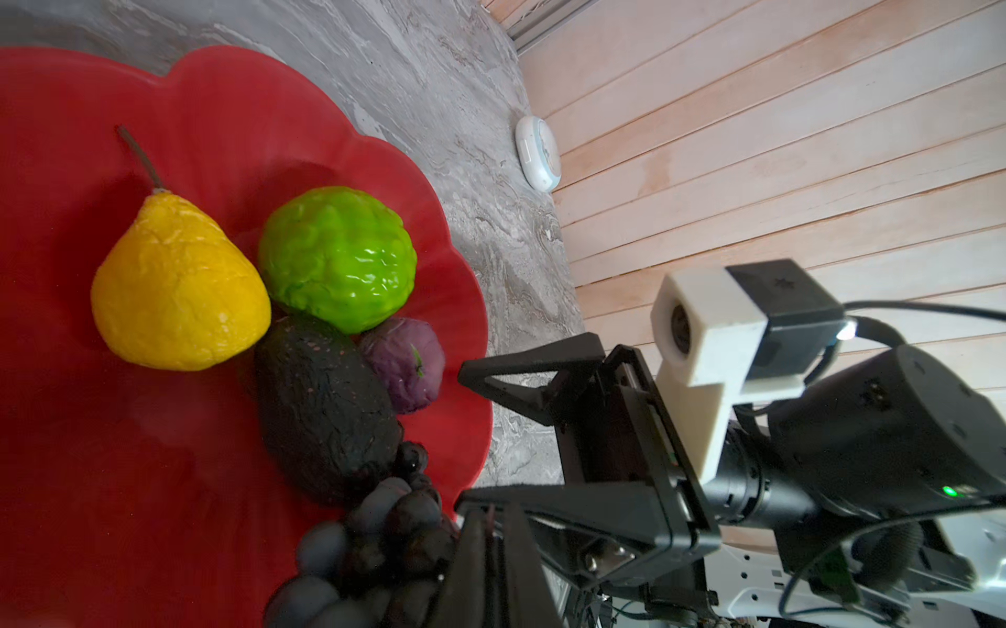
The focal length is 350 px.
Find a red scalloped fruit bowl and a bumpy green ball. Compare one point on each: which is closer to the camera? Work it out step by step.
Red scalloped fruit bowl: at (155, 522), depth ≈ 13.0 cm
Bumpy green ball: at (337, 254), depth ≈ 16.2 cm
Comparison: 13.0 < 16.2
Closer: red scalloped fruit bowl
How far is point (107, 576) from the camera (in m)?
0.107
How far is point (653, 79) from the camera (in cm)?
58.9
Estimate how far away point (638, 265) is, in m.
0.677
